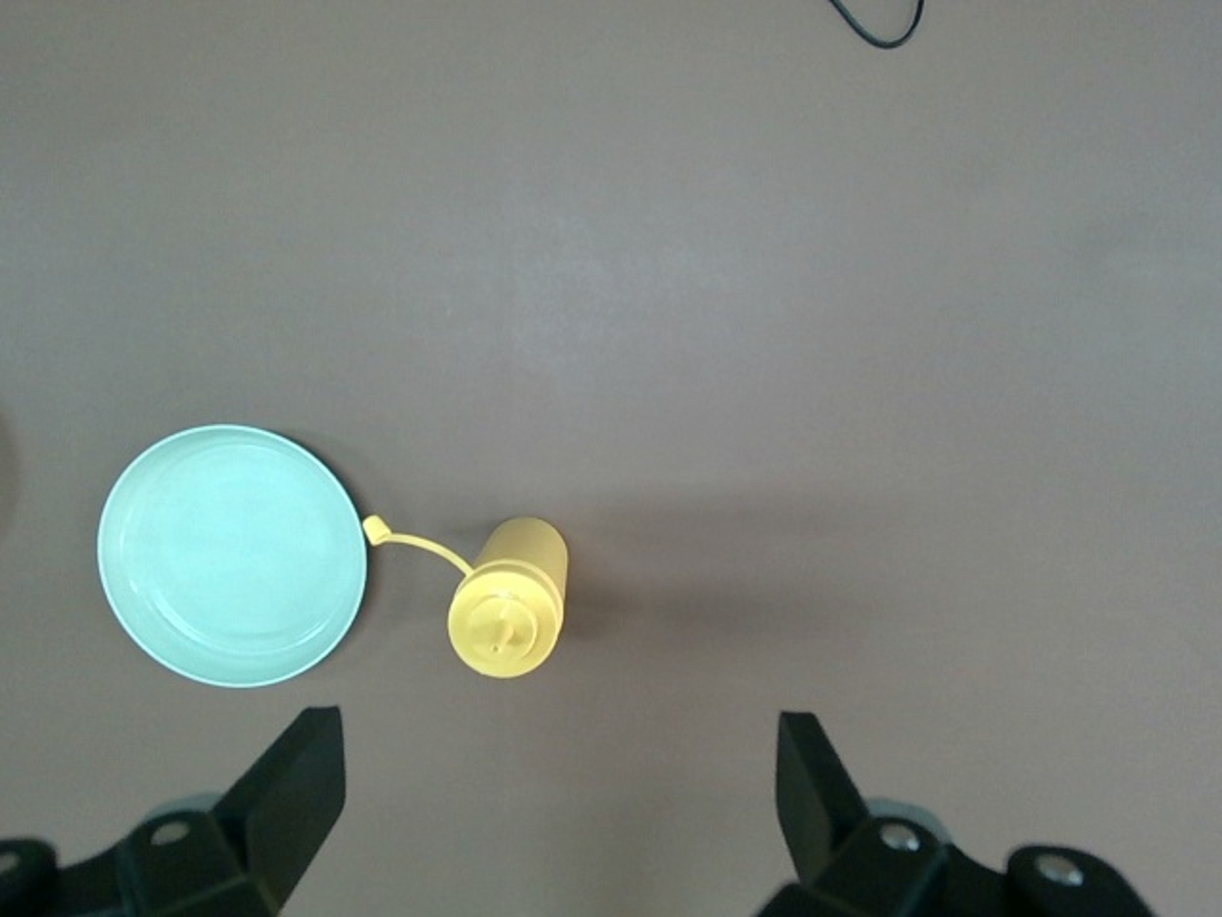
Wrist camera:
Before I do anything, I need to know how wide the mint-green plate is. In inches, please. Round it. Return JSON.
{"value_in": 8}
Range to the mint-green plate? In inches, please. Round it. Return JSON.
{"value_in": 22}
